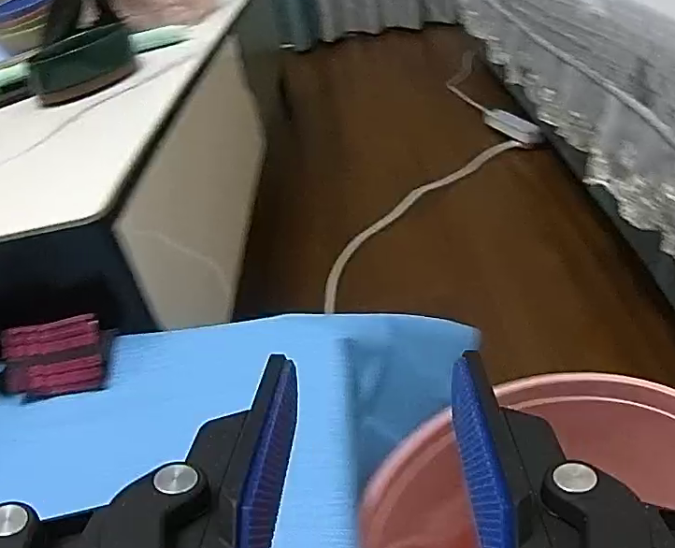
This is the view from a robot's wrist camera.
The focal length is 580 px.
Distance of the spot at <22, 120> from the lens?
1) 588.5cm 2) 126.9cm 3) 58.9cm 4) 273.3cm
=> 3)
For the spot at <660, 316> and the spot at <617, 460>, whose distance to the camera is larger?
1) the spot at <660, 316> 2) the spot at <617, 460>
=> 1)
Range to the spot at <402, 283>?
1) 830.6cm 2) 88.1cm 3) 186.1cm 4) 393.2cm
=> 2)
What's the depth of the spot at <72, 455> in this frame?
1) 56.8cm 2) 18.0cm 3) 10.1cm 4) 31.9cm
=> 4)
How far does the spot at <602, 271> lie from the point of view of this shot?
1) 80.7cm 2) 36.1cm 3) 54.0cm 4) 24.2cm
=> 1)
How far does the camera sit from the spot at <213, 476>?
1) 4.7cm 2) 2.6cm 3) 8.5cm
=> 3)
